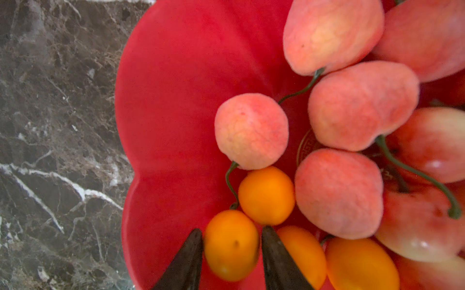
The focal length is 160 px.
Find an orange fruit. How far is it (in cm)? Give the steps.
Position in the image: (231, 246)
Edges: (203, 245), (259, 245)
Size in pixels = 259 - 203 = 56 px
Physical size ≈ 2.9 cm
Depth = focal length × physical size / size in pixels = 160 × 2.9 / 56 = 8.3 cm
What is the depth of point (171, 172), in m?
0.092
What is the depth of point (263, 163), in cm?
8.5
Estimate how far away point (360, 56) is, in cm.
7.6
